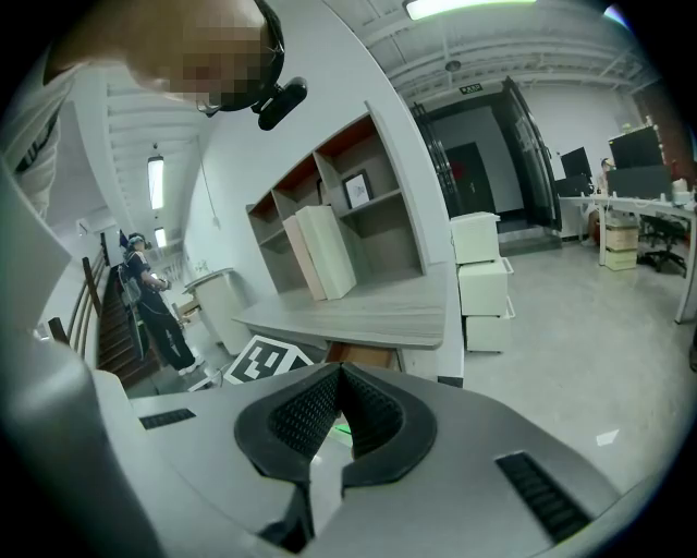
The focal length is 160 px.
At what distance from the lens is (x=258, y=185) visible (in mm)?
914

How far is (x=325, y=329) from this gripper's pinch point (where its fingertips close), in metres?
0.280

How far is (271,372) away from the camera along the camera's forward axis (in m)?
0.140

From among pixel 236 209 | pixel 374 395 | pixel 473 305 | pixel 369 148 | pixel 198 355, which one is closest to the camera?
pixel 374 395

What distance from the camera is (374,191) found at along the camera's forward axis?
598mm

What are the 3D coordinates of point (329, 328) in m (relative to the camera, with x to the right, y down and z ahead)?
(-0.037, 0.113, 0.377)

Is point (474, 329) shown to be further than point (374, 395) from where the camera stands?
Yes

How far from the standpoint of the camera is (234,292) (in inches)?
69.59

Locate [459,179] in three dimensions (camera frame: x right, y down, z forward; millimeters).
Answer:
(2355, -2099, 2703)

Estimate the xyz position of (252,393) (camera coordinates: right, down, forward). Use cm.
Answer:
(-4.6, 5.6, 6.6)

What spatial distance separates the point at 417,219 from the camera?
0.514m

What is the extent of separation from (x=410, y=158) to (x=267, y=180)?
81.6 centimetres

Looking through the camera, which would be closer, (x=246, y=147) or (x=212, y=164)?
(x=246, y=147)

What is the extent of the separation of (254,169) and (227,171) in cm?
46.4

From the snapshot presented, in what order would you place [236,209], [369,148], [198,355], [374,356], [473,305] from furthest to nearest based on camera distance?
[198,355]
[236,209]
[473,305]
[369,148]
[374,356]

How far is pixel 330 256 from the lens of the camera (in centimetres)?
54.7

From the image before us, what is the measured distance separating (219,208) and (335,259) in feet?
5.125

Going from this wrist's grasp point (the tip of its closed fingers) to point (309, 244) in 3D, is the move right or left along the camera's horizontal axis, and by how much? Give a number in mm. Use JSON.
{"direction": "left", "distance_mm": 112}

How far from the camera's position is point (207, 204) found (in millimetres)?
1455

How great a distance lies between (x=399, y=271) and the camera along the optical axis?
631 millimetres

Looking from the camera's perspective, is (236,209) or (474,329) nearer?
(474,329)

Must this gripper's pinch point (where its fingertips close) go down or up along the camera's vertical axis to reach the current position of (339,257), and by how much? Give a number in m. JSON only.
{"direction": "up", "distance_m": 0.134}

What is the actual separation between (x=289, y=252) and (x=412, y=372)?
35.88 inches

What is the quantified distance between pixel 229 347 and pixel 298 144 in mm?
1597

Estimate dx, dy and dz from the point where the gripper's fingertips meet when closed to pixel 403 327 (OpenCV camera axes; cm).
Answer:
(11.3, 3.3, 18.0)

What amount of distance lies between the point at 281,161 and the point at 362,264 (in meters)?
0.721

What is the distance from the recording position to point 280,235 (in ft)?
2.883
